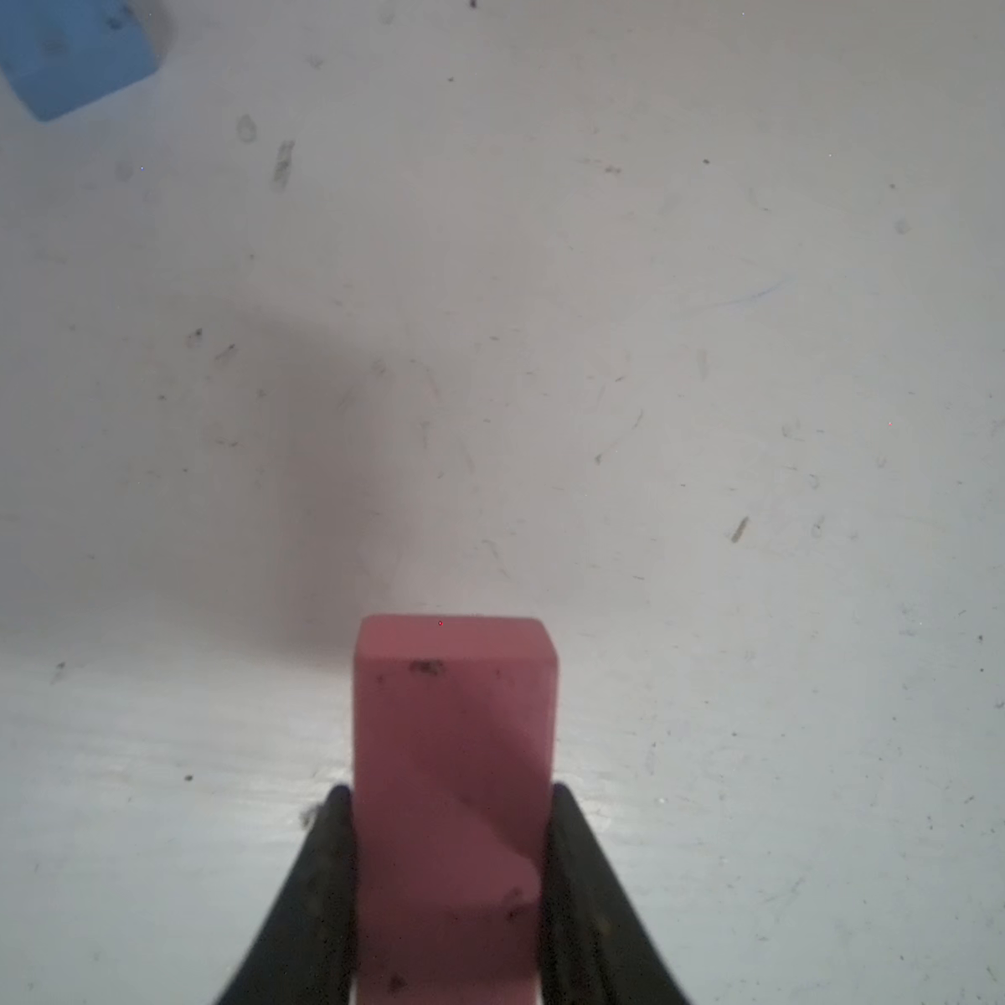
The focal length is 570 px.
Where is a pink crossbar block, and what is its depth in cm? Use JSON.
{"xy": [452, 678], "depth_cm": 7.6}
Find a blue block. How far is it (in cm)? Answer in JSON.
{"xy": [73, 50], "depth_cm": 11.3}
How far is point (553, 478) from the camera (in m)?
0.154
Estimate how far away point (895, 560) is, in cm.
18.3
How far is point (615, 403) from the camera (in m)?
0.157
